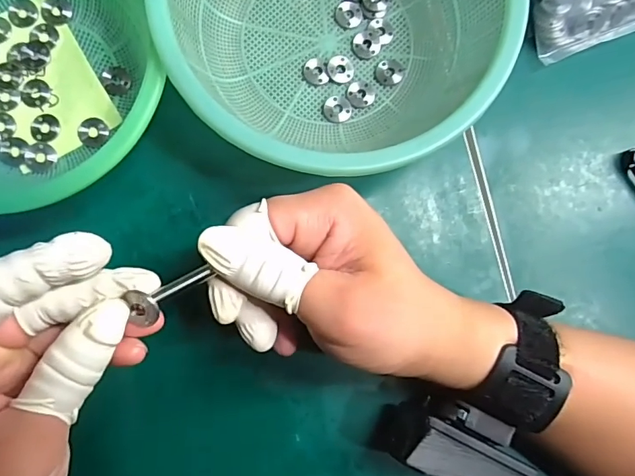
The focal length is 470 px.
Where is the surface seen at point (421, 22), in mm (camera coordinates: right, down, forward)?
(65, -136, 296)

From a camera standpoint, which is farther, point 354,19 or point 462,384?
point 354,19

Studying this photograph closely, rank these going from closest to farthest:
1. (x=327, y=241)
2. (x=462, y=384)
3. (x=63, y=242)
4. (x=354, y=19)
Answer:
(x=63, y=242) → (x=327, y=241) → (x=462, y=384) → (x=354, y=19)

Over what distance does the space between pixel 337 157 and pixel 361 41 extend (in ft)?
0.343

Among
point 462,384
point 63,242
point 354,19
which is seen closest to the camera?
point 63,242

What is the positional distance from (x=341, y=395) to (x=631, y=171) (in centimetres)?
23.0

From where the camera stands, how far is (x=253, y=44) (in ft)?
0.950

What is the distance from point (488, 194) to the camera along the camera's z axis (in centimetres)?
29.6

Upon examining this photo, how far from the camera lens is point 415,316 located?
0.203 m

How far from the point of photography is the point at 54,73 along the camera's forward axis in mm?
275

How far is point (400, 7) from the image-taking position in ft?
0.979

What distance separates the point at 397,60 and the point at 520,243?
0.450 ft

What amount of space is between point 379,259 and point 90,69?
0.208 m

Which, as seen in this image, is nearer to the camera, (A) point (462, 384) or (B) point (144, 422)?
(A) point (462, 384)

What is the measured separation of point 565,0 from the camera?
29.5cm

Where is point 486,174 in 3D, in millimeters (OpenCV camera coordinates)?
(106, -40, 298)

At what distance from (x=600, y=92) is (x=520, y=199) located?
98 millimetres

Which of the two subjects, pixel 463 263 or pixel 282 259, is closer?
pixel 282 259

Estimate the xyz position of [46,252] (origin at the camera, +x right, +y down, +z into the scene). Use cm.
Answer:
(-9.9, 0.5, 16.9)

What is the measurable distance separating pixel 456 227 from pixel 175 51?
18.6 cm

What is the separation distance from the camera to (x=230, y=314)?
20.1 centimetres

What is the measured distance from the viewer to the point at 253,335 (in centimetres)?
20.7

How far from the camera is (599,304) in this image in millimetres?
302
